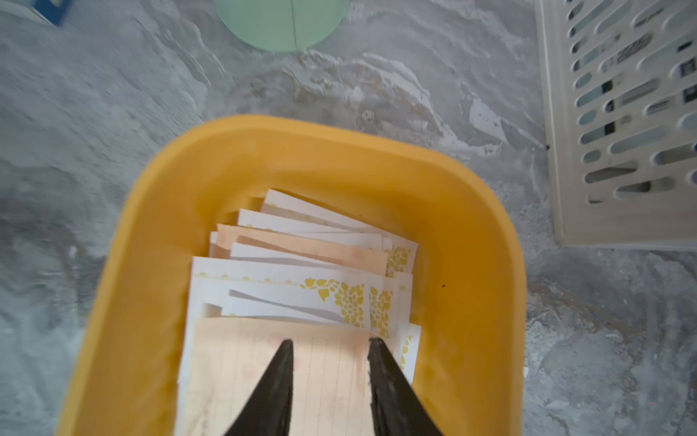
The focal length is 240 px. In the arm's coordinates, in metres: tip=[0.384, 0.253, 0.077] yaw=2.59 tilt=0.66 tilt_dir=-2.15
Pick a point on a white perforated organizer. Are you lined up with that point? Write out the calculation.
White perforated organizer: at (622, 114)
Spot straight below the gripper: (333, 324)
Error right in the picture ≈ 0.164 m
Error up in the picture ≈ 0.113 m
Picture right, in the arm's axes = (cos(yaw), sin(yaw)) = (cos(2.59), sin(2.59)) = (-0.852, 0.524)
Picture up, in the arm's axes = (-sin(yaw), cos(yaw)) = (-0.524, -0.852)
Move = error right * picture right + error up * picture up = 0.164 * (-0.852, 0.524) + 0.113 * (-0.524, -0.852) = (-0.199, -0.010) m
Goal = tip + move = (0.384, 0.253) + (-0.199, -0.010) = (0.185, 0.243) m
Distance to move = sqrt((-0.199)^2 + (-0.010)^2) = 0.199 m
Lined up (within 0.02 m)? 0.199 >= 0.02, so no
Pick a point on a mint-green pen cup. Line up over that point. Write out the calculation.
Mint-green pen cup: at (282, 23)
Spot straight below the gripper: (333, 324)
Error right in the picture ≈ -0.038 m
Error up in the picture ≈ 0.183 m
Picture right, in the arm's axes = (cos(yaw), sin(yaw)) = (cos(2.59), sin(2.59)) = (-0.852, 0.524)
Picture up, in the arm's axes = (-sin(yaw), cos(yaw)) = (-0.524, -0.852)
Move = error right * picture right + error up * picture up = -0.038 * (-0.852, 0.524) + 0.183 * (-0.524, -0.852) = (-0.064, -0.176) m
Goal = tip + move = (0.384, 0.253) + (-0.064, -0.176) = (0.320, 0.077) m
Distance to move = sqrt((-0.064)^2 + (-0.176)^2) = 0.187 m
Lined up before moving (within 0.02 m)? 0.187 >= 0.02, so no
